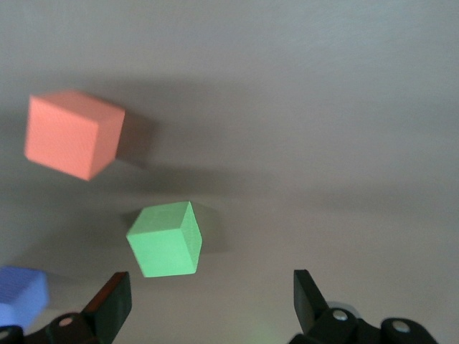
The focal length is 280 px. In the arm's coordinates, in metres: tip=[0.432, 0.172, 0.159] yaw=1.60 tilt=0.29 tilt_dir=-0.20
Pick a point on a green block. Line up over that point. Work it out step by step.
Green block: at (165, 239)
Where the gripper would land: (229, 169)
Error right in the picture ≈ -0.065 m
Error up in the picture ≈ -0.056 m
Picture right, in the arm's axes = (cos(yaw), sin(yaw)) = (cos(1.60), sin(1.60)) = (-0.029, 1.000)
Picture up, in the arm's axes = (-sin(yaw), cos(yaw)) = (-1.000, -0.029)
Move = error right · picture right + error up · picture up = -0.065 · (-0.029, 1.000) + (-0.056) · (-1.000, -0.029) = (0.058, -0.063) m
Goal = tip + move = (0.432, 0.172) + (0.058, -0.063) = (0.490, 0.109) m
Distance to move = √(0.058² + (-0.063)²) = 0.086 m
Lined up already (within 0.02 m)? 0.086 ≥ 0.02, so no
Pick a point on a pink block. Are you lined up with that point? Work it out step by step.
Pink block: at (74, 128)
Where the gripper would land: (229, 169)
Error right in the picture ≈ -0.132 m
Error up in the picture ≈ 0.062 m
Picture right, in the arm's axes = (cos(yaw), sin(yaw)) = (cos(1.60), sin(1.60)) = (-0.029, 1.000)
Picture up, in the arm's axes = (-sin(yaw), cos(yaw)) = (-1.000, -0.029)
Move = error right · picture right + error up · picture up = -0.132 · (-0.029, 1.000) + 0.062 · (-1.000, -0.029) = (-0.058, -0.134) m
Goal = tip + move = (0.432, 0.172) + (-0.058, -0.134) = (0.374, 0.038) m
Distance to move = √((-0.058)² + (-0.134)²) = 0.146 m
Lined up (within 0.02 m)? 0.146 ≥ 0.02, so no
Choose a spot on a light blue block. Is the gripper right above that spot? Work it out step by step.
Light blue block: at (24, 297)
Where the gripper would land: (229, 169)
Error right in the picture ≈ -0.265 m
Error up in the picture ≈ -0.164 m
Picture right, in the arm's axes = (cos(yaw), sin(yaw)) = (cos(1.60), sin(1.60)) = (-0.029, 1.000)
Picture up, in the arm's axes = (-sin(yaw), cos(yaw)) = (-1.000, -0.029)
Move = error right · picture right + error up · picture up = -0.265 · (-0.029, 1.000) + (-0.164) · (-1.000, -0.029) = (0.172, -0.260) m
Goal = tip + move = (0.432, 0.172) + (0.172, -0.260) = (0.604, -0.088) m
Distance to move = √(0.172² + (-0.260)²) = 0.312 m
Lined up (within 0.02 m)? 0.312 ≥ 0.02, so no
